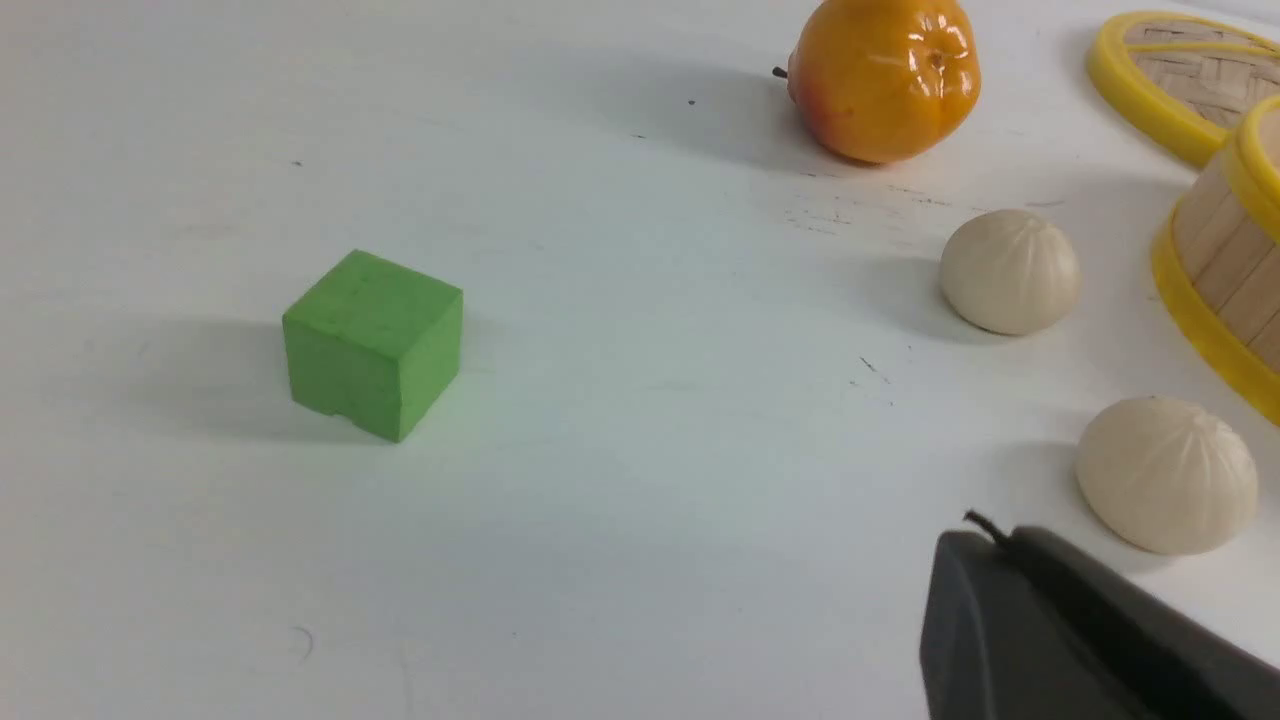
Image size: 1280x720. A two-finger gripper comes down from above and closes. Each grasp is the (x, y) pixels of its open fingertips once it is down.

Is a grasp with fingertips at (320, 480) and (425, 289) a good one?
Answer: Yes

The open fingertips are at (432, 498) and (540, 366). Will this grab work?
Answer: No

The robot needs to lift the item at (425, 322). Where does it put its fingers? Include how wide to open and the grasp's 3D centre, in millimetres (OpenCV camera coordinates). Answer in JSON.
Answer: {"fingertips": [[268, 320], [510, 405]], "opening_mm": 77, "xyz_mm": [-76, -3, 267]}

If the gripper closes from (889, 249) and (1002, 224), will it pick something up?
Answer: No

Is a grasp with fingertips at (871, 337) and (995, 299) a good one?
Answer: No

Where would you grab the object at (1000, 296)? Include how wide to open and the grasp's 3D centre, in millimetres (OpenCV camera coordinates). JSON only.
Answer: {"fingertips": [[929, 222], [1074, 368]], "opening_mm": 89, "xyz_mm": [138, -32, 356]}

